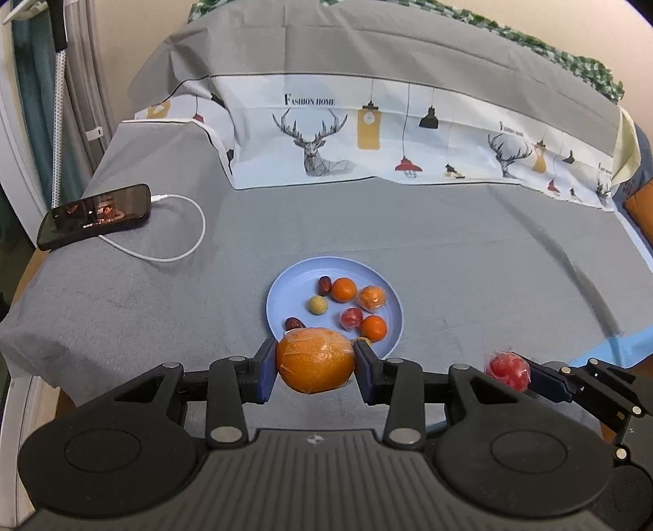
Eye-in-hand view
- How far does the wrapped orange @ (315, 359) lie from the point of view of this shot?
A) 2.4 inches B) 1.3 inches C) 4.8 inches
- C
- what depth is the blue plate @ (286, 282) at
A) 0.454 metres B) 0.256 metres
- A
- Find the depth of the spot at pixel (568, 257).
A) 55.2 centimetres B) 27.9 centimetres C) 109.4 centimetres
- A
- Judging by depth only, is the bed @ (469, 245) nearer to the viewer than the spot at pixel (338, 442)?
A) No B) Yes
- A
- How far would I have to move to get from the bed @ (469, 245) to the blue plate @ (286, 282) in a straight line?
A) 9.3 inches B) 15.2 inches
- B
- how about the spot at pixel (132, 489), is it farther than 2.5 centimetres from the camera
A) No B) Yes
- B
